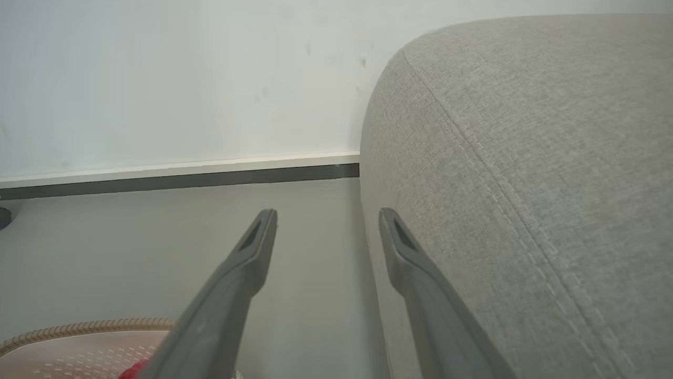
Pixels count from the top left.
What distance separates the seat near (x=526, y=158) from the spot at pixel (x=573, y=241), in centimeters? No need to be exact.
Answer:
Around 5 centimeters
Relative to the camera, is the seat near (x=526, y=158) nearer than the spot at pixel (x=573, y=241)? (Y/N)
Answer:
N
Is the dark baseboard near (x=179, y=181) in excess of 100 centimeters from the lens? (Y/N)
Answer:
N
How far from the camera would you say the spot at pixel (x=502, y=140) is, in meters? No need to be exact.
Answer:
Around 0.13 meters
